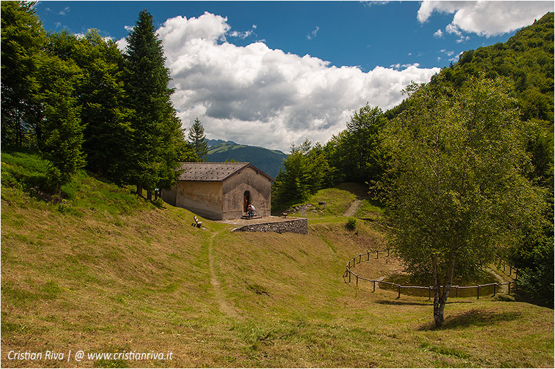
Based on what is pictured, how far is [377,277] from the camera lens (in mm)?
27062

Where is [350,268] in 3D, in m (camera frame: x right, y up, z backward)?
(7.11, -8.16, -28.38)

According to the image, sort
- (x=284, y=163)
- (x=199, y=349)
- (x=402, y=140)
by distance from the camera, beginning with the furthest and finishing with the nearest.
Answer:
(x=284, y=163) → (x=402, y=140) → (x=199, y=349)

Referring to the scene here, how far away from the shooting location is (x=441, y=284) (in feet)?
75.8

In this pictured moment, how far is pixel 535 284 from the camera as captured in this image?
19531mm

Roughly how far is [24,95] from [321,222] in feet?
105

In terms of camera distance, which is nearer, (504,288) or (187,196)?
(504,288)

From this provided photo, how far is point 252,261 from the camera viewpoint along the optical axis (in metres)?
21.5

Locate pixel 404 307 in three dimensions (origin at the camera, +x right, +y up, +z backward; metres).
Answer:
(7.71, -7.44, -17.69)

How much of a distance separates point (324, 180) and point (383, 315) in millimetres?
46063

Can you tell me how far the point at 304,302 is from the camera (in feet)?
53.9

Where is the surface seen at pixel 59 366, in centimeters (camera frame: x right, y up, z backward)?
(-434, -363, -580)

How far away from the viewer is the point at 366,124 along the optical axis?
58.4m

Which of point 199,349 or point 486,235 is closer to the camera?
point 199,349

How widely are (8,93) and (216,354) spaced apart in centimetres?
2309

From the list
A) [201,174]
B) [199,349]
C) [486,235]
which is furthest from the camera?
[201,174]

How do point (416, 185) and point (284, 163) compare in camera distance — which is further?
point (284, 163)

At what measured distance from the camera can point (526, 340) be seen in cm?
962

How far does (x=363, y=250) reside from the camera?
35938 mm

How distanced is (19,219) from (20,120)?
504 inches

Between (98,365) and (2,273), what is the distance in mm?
5190

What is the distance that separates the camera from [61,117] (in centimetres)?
1639

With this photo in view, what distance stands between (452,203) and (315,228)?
23.9 metres
